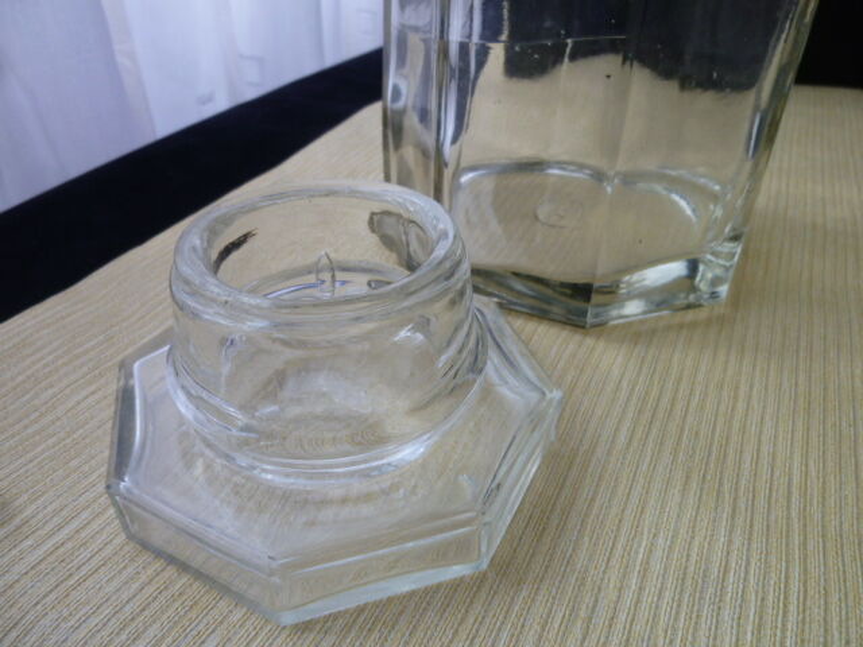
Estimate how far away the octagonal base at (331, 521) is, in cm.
17.4
